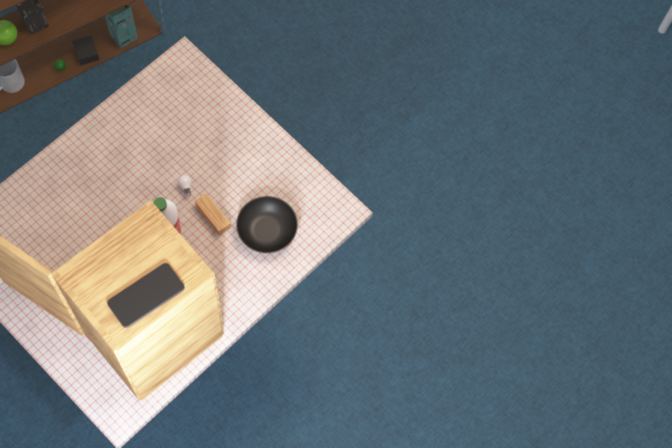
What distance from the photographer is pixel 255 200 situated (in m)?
2.788

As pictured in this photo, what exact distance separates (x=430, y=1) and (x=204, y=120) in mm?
1481

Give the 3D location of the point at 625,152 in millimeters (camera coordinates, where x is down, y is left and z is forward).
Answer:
(-241, -982, 3921)

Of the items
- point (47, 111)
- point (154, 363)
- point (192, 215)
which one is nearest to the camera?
point (154, 363)

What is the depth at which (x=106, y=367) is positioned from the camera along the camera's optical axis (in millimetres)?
2656

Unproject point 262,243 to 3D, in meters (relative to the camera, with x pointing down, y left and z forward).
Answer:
(0.048, 0.176, 2.780)

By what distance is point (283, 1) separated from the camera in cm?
408.2

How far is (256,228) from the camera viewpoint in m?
2.794

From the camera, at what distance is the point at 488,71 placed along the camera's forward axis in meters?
4.015

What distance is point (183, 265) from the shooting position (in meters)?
2.304

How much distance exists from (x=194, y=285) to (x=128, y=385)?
413 mm

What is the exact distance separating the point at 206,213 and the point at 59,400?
42.50 inches

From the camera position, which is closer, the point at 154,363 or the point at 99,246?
the point at 99,246

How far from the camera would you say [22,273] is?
2.438m

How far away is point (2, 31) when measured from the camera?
360.4cm

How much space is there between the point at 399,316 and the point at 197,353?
114.9 cm

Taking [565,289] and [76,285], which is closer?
[76,285]
